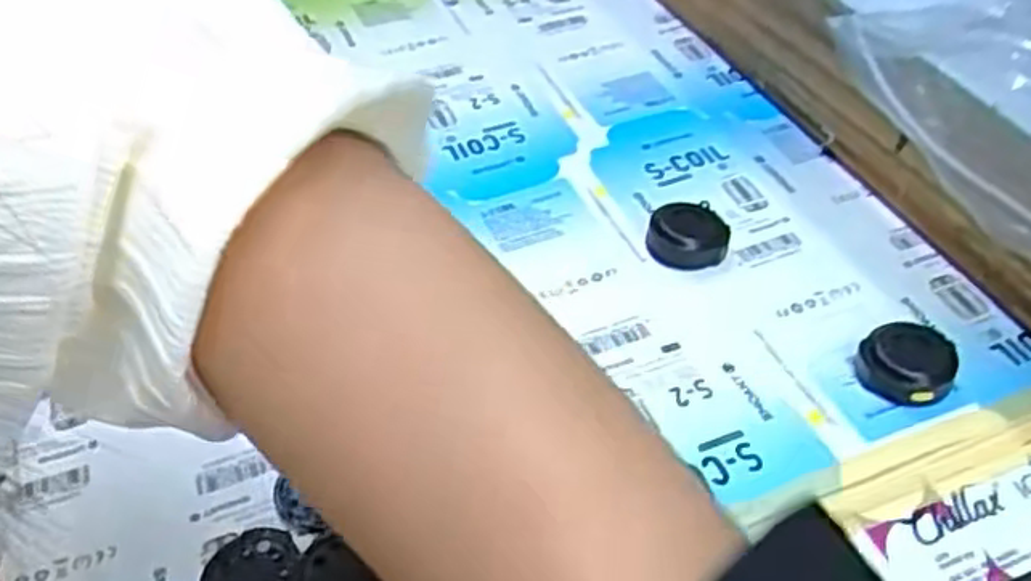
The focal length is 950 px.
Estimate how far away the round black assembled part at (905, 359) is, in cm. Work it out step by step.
Edge pixels: (852, 363), (959, 363)
Physical size ≈ 3.6 cm
Size in the image = 959 - 852 = 107 px
Depth = focal length * physical size / size in the image = 950 * 3.6 / 107 = 32.0 cm
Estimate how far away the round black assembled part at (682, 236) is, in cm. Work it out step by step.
Edge pixels: (645, 237), (731, 237)
Physical size ≈ 3.4 cm
Size in the image = 731 - 645 = 86 px
Depth = focal length * physical size / size in the image = 950 * 3.4 / 86 = 37.6 cm
